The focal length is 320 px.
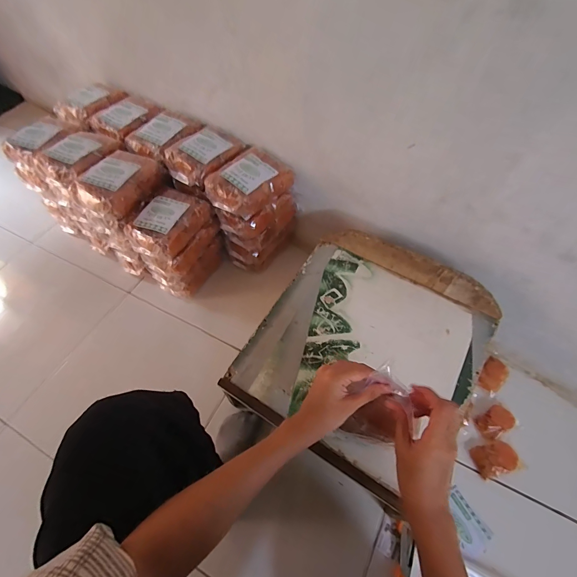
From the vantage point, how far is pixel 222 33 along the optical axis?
2.147 feet

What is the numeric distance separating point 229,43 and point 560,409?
1054 millimetres

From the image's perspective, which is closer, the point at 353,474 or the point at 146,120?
the point at 353,474

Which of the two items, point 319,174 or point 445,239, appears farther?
point 319,174

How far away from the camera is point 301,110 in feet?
2.167

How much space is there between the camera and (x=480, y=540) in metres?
0.587

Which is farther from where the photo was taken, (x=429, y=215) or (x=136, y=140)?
(x=136, y=140)

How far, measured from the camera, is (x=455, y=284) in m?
0.644

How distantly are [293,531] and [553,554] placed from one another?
1.609 ft

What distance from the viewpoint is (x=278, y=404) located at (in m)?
0.581

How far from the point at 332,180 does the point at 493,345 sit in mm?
553

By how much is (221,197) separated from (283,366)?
393mm

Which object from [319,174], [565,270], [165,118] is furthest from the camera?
[165,118]

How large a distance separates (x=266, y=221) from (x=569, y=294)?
2.027ft

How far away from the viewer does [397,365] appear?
0.605 m

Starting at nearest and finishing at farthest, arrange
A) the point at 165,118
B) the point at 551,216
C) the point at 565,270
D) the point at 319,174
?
the point at 551,216
the point at 565,270
the point at 319,174
the point at 165,118

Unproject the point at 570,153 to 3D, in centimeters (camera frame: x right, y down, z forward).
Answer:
(37.9, -18.1, 45.5)

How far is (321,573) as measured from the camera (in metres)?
0.578

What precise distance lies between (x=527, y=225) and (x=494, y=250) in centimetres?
7.4

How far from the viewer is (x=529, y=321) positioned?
0.703 metres

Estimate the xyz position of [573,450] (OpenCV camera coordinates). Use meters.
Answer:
(0.602, 0.342, 0.699)

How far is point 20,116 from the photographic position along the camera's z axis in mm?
1392

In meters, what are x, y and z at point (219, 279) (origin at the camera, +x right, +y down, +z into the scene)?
(-0.197, -0.024, 0.907)
